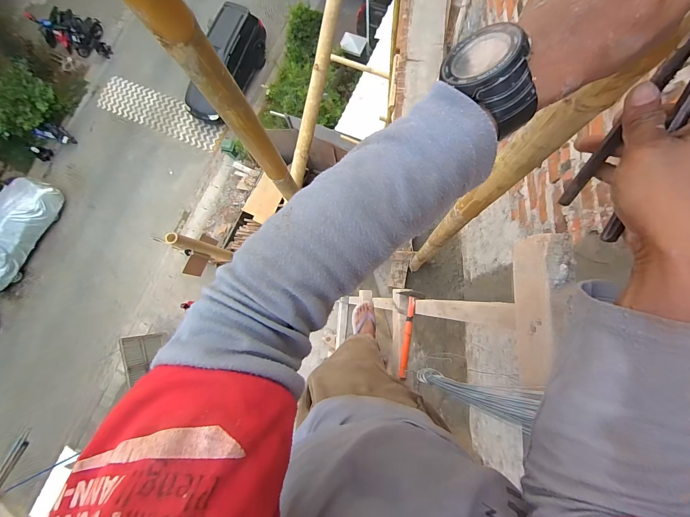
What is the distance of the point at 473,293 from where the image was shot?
2.024m

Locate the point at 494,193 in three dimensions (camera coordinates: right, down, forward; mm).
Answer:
(340, -149, 672)

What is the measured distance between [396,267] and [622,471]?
195.7 centimetres

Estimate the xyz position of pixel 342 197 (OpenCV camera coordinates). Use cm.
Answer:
(-0.2, -3.6, 17.6)

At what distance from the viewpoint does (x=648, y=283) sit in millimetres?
202

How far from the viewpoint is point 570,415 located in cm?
24.7

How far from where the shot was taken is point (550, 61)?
0.526ft

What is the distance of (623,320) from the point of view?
0.215 metres

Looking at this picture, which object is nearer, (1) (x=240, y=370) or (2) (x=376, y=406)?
(1) (x=240, y=370)

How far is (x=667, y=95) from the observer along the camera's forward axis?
0.673 m

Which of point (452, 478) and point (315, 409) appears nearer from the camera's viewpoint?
point (452, 478)

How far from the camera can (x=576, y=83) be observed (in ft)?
0.537

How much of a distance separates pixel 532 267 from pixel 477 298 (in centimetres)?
166.9

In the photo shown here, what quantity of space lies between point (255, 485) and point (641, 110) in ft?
1.136

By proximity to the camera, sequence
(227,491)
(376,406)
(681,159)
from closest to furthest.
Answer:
(227,491), (681,159), (376,406)

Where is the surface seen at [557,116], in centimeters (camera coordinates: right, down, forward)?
(29.1, -19.5, 40.5)

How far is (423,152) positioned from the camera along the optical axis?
6.76 inches

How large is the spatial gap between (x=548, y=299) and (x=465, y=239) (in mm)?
1785

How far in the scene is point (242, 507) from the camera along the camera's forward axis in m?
0.132

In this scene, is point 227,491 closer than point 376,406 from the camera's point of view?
Yes

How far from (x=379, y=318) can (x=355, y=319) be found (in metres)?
0.719

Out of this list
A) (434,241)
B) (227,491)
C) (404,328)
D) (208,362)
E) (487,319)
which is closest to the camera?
(227,491)
